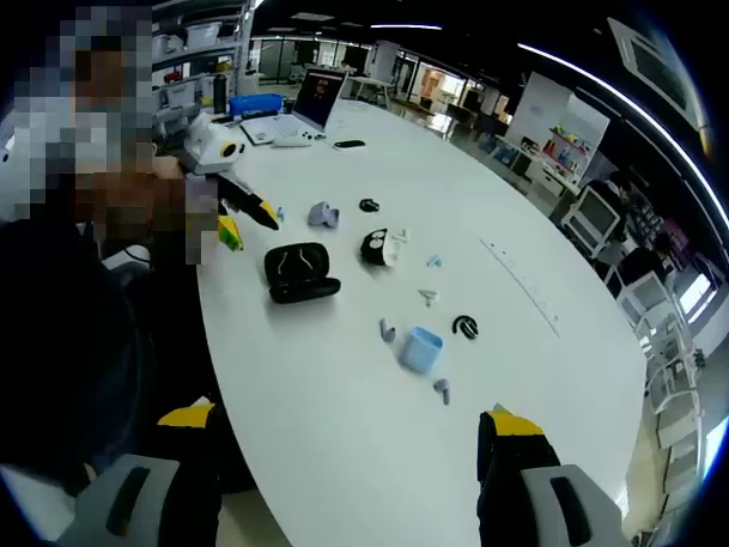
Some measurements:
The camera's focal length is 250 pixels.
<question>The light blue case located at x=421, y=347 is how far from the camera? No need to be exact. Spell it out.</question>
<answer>Twenty-nine centimetres</answer>
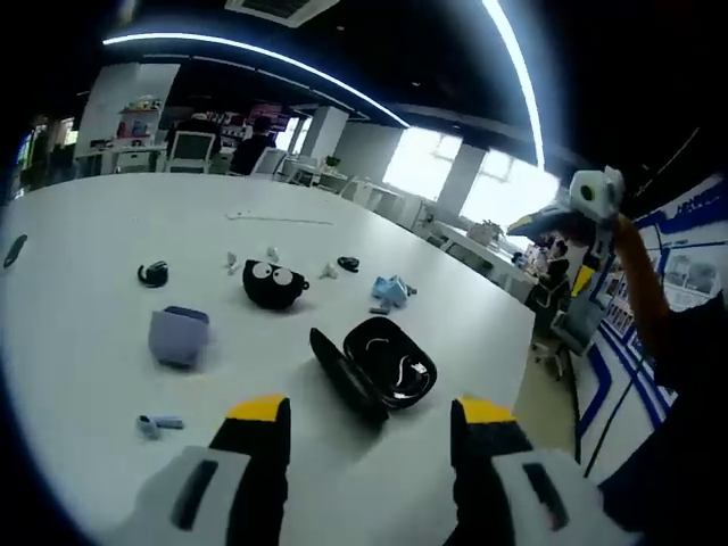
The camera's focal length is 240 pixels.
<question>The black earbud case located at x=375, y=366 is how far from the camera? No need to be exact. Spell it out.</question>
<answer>Nineteen centimetres</answer>
